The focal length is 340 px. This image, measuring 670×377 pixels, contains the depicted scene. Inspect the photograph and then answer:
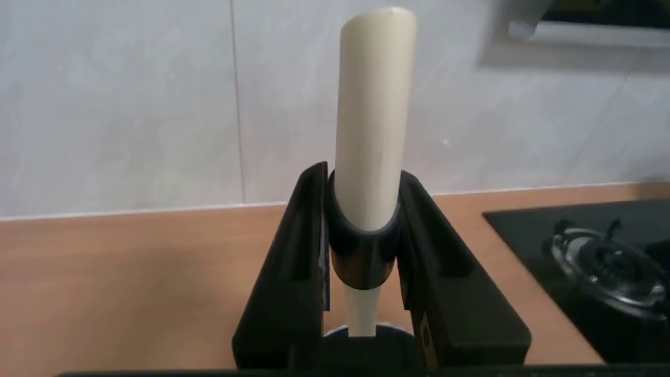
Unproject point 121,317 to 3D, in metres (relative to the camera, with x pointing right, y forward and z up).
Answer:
(-0.279, 0.449, -0.165)

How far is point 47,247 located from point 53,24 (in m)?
0.328

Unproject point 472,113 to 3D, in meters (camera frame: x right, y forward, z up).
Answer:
(0.289, 0.688, 0.164)

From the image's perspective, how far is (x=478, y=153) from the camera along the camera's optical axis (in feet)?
2.508

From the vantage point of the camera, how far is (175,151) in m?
0.600

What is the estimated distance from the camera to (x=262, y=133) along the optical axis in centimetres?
61.4

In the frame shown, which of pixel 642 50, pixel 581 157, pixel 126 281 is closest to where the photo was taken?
pixel 126 281

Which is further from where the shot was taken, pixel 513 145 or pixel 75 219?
pixel 513 145

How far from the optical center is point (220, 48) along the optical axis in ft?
1.676

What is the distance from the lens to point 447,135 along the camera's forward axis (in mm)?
711

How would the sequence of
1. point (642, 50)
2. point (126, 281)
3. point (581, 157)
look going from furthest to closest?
point (581, 157) → point (642, 50) → point (126, 281)

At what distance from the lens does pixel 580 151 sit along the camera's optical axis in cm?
84.6

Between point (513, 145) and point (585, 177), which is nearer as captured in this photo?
point (513, 145)

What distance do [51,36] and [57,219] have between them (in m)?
0.299

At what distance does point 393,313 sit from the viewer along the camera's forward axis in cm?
43.9

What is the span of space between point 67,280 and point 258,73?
416 mm

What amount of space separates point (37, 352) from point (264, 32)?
1.678 ft

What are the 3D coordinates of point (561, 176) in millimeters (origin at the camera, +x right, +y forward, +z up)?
(617, 893, 46)

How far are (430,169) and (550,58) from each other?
313 mm

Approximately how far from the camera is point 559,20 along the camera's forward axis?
509 mm

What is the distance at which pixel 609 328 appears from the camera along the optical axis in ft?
1.802

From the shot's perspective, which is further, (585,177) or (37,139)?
(585,177)

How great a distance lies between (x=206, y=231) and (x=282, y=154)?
7.74 inches
